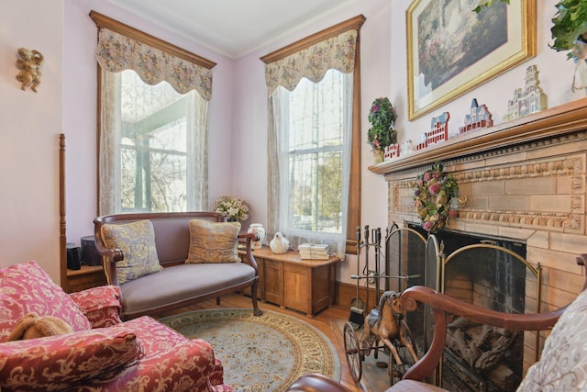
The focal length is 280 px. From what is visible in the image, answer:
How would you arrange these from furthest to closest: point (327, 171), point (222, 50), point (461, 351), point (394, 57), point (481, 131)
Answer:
point (222, 50)
point (327, 171)
point (394, 57)
point (461, 351)
point (481, 131)

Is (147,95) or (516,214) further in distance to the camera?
(147,95)

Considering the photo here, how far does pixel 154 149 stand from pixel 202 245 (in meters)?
1.30

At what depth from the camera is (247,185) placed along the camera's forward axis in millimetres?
3816

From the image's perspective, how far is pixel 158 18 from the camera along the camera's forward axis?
3133mm

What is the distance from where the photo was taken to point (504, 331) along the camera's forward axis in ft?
4.68

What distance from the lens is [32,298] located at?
3.36 feet

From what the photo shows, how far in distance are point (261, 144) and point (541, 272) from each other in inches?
120

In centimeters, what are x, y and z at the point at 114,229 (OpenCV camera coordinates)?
(-142, 26, 223)

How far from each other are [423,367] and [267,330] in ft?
5.35

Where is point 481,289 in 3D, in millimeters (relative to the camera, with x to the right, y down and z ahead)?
(1067, 532, 1599)

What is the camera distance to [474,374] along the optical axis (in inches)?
59.7

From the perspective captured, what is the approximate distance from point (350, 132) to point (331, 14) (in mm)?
1309

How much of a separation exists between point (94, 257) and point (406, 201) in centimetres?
269

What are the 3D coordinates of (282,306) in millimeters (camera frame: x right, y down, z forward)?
(-116, 1109, 2832)

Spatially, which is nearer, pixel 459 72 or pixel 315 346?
pixel 459 72

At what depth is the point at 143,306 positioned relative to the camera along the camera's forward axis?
191 cm

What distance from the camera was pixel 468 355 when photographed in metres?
1.56

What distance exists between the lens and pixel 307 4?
290 cm

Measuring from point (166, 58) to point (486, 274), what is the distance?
3.61 meters

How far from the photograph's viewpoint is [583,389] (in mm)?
510

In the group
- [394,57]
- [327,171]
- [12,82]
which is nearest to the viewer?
[12,82]
